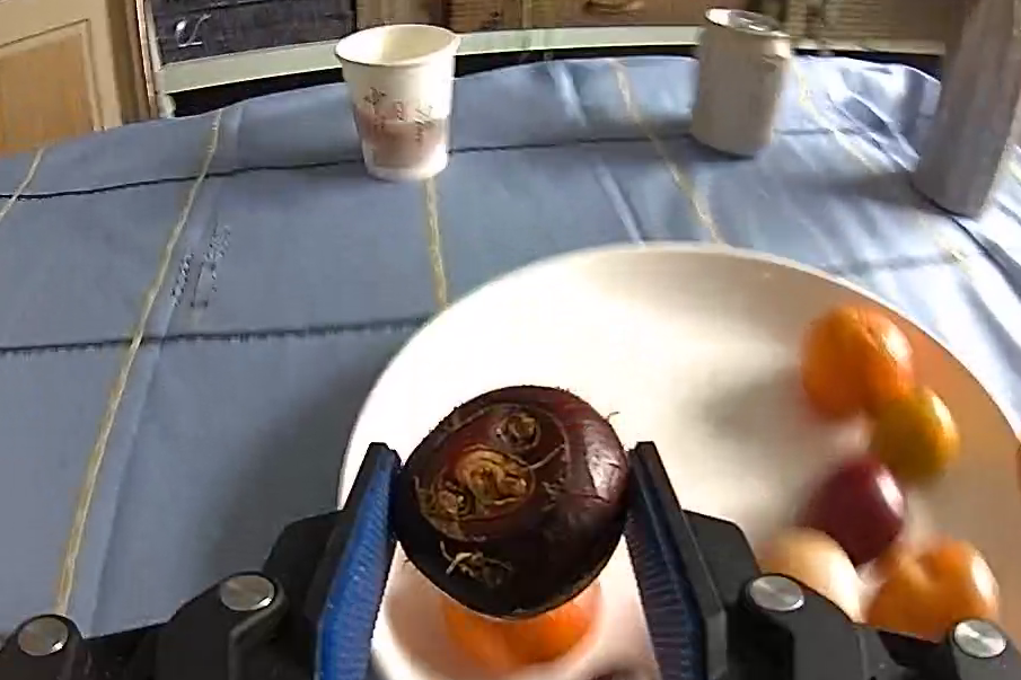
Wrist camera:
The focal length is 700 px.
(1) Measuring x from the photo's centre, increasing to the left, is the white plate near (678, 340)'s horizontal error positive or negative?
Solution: negative
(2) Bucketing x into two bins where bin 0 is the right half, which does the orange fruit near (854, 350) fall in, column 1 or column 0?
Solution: column 0
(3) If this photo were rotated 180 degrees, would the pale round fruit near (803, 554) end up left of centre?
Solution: yes
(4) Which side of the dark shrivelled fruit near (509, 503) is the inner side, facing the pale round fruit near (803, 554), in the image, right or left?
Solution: right
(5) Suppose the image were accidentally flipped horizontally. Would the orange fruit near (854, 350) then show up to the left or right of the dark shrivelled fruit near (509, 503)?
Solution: left
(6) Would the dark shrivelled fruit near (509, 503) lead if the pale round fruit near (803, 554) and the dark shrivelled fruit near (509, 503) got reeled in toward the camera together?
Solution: yes
